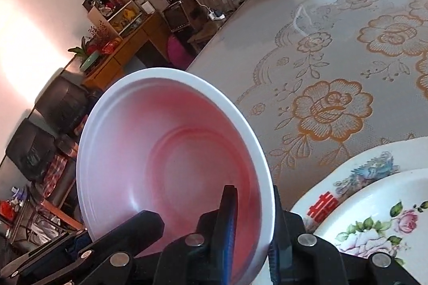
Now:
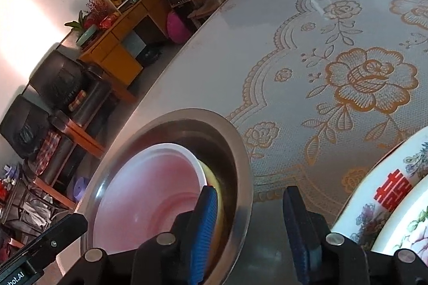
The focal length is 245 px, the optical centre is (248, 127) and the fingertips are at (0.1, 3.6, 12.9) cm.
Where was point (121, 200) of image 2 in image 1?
[120, 216]
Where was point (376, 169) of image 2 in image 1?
[310, 192]
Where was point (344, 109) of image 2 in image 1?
[304, 139]
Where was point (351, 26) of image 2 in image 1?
[319, 58]
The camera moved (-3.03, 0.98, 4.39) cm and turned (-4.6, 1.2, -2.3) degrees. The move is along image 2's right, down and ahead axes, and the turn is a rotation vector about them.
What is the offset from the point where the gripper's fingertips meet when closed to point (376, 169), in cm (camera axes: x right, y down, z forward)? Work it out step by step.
In image 1: (310, 192)
Lens distortion: too large to triangulate
Depth ≈ 11.1 cm
Right of the camera ≈ 6.6 cm
Down from the camera ≈ 2.2 cm
From the fingertips = (right, down, depth) - fingertips = (6.6, 2.2, 11.1) - (0.1, 3.6, 12.9) = (6.5, -1.4, -1.8) cm
Would closing now pinch that exact spot? no
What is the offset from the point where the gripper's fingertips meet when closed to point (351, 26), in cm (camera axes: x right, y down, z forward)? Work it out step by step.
In image 1: (319, 58)
Lens distortion: too large to triangulate
Depth ≈ 25.7 cm
Right of the camera ≈ 12.3 cm
Down from the camera ≈ -12.1 cm
From the fingertips = (right, down, depth) - fingertips = (12.3, -12.1, 25.7) - (0.1, 3.6, 12.9) = (12.2, -15.7, 12.8) cm
Would closing now pinch that exact spot? no
